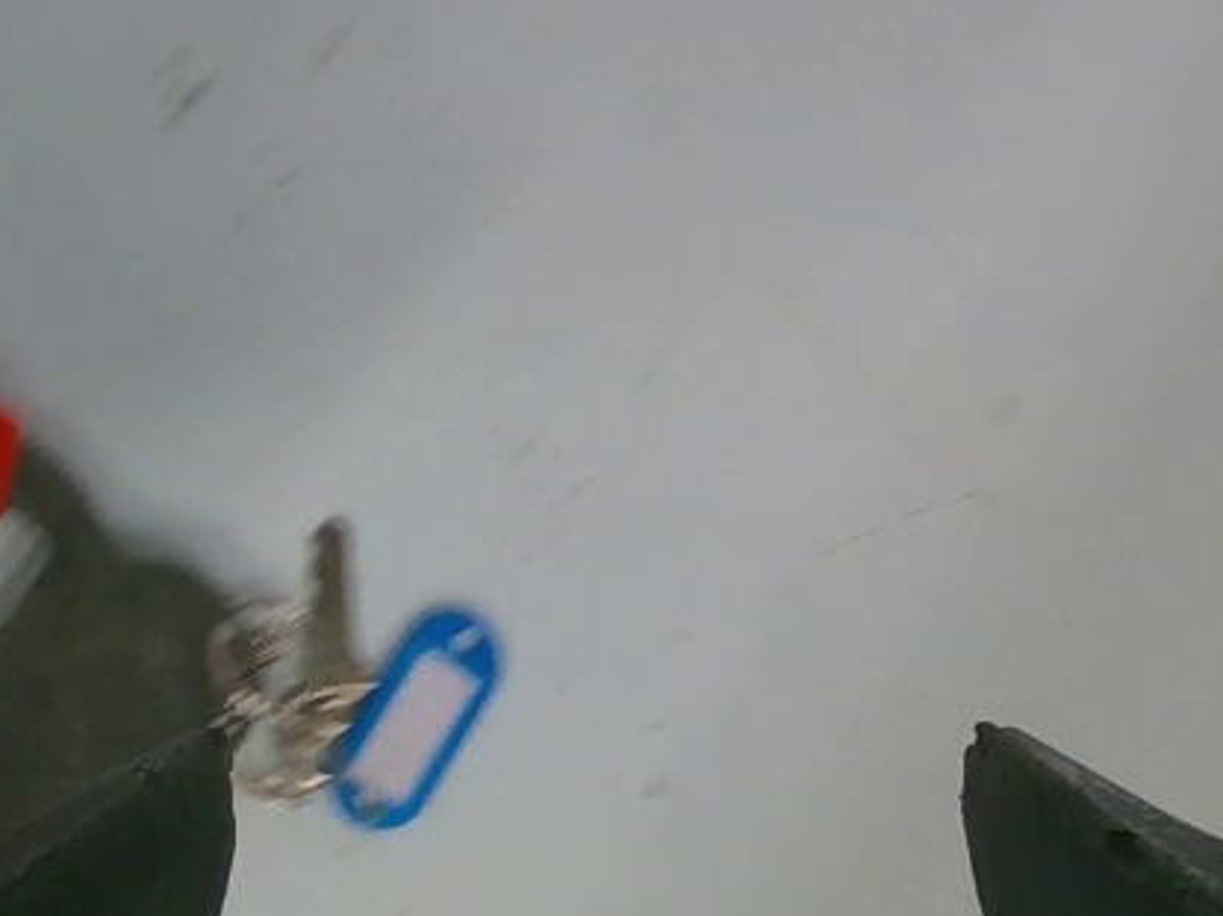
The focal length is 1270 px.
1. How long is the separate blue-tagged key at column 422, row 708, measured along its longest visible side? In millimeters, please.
around 48 mm
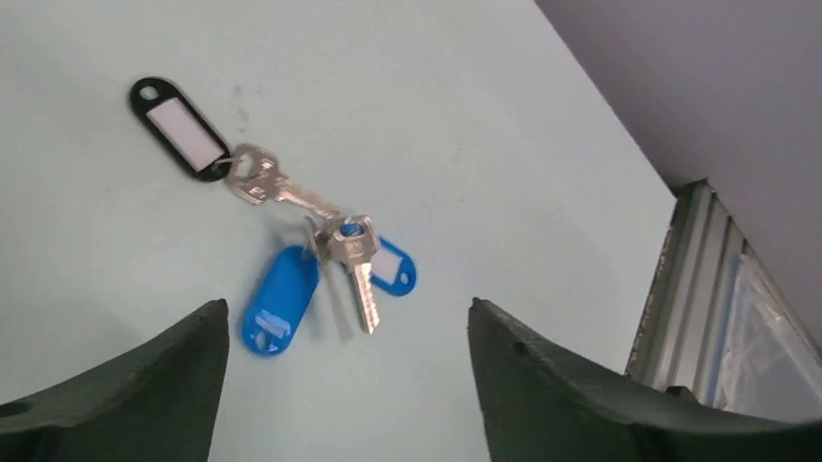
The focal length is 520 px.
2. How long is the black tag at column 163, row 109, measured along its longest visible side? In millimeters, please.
around 48 mm
